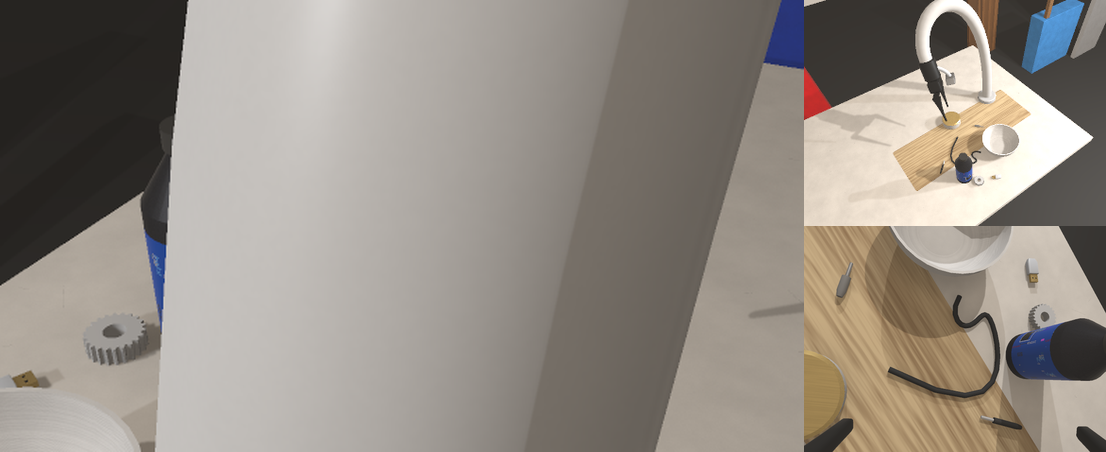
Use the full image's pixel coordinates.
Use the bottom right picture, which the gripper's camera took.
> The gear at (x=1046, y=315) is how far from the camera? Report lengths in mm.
about 370mm
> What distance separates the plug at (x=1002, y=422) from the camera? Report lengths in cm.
about 33cm
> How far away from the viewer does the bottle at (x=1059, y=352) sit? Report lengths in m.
about 0.25m
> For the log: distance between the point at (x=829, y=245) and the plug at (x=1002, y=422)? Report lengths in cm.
about 30cm
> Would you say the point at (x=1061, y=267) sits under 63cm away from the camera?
yes
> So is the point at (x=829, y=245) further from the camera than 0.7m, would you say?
no
